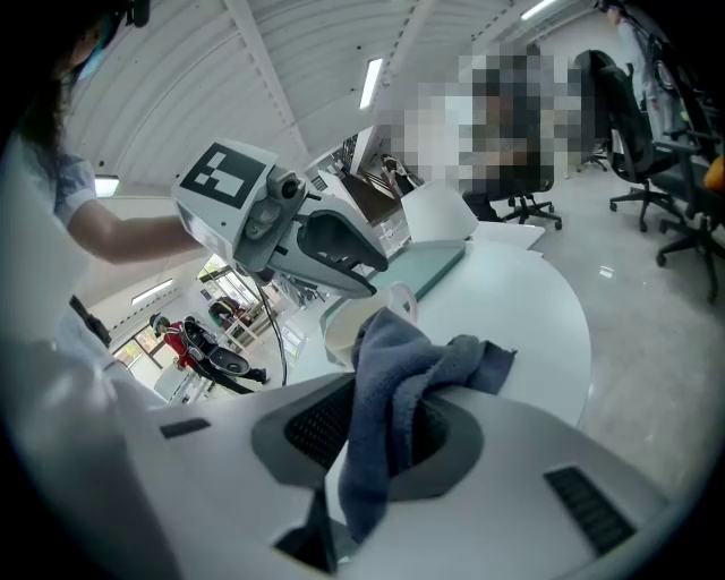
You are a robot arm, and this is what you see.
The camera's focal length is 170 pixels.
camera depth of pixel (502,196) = 100 centimetres
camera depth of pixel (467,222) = 40 centimetres
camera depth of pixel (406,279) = 36 centimetres
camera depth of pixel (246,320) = 379 centimetres
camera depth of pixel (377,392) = 8 centimetres
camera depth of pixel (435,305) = 24 centimetres
